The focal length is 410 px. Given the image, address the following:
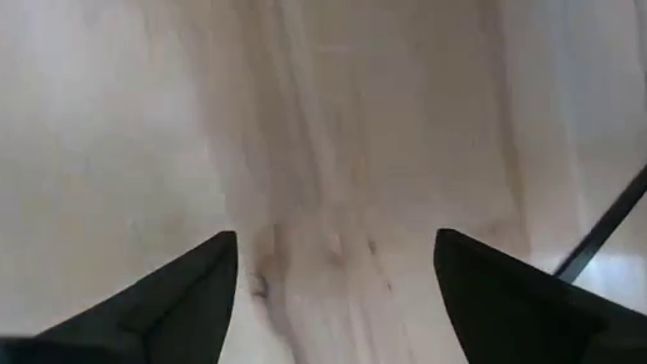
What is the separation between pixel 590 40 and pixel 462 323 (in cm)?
19.8

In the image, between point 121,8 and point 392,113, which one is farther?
point 392,113

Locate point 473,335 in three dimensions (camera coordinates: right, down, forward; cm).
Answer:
(3.2, 3.3, 9.1)

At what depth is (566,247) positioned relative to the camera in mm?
217

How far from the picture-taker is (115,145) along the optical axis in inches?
4.88

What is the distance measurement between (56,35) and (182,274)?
0.293 ft

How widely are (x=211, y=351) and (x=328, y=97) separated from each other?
0.333 ft

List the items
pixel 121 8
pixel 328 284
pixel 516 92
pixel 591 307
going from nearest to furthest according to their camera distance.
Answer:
pixel 591 307
pixel 121 8
pixel 328 284
pixel 516 92

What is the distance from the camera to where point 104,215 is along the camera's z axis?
0.405 ft

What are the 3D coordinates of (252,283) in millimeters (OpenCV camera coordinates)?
(-25, 35, 145)

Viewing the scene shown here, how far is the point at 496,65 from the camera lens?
192mm

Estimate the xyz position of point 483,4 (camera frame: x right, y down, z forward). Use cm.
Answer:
(7.2, -8.0, 18.8)

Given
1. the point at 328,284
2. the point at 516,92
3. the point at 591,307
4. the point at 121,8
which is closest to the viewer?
the point at 591,307

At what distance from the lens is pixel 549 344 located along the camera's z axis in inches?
2.68

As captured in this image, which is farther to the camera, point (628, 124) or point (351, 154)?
point (628, 124)

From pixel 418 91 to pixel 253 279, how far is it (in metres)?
0.101

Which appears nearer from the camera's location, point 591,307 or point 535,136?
point 591,307

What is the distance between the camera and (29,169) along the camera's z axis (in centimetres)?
11.4

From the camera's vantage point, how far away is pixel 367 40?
0.162 m

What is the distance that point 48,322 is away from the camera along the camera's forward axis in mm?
118

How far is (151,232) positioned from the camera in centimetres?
13.0

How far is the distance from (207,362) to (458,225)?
0.134 meters

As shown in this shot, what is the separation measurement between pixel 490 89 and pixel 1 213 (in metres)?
0.192
